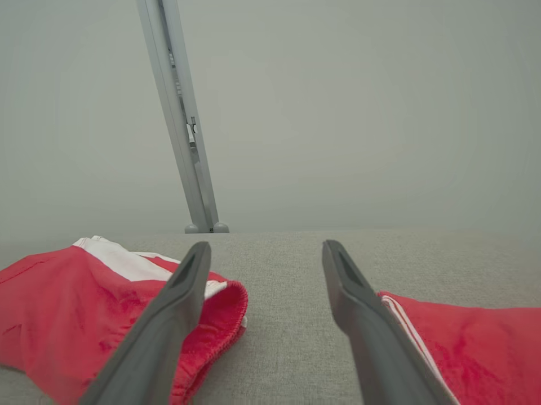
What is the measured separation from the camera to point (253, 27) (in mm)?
595

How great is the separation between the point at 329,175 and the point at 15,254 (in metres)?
0.601

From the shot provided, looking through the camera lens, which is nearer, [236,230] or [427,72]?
[427,72]

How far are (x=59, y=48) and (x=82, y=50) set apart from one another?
0.061 m

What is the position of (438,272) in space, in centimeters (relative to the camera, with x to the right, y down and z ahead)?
(16.9, 7.1, 27.8)

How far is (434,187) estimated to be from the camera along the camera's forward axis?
636 mm

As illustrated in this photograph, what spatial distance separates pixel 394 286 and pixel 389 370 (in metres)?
0.235

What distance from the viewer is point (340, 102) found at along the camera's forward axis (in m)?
0.613

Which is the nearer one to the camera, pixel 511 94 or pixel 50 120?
pixel 511 94

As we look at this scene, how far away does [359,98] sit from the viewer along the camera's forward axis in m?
0.606

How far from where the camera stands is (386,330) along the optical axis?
68mm

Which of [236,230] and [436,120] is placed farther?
[236,230]

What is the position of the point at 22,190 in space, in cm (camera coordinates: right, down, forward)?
(-71.2, -3.6, 76.7)

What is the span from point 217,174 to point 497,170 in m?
0.628

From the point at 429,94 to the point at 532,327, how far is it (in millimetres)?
522

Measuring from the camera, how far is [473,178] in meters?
0.619

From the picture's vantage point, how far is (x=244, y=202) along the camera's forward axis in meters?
0.709

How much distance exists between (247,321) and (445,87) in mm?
607

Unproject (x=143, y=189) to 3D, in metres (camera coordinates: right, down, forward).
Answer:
(-0.332, -0.035, 0.722)

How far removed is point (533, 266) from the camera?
0.265 m

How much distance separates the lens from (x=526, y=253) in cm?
28.3
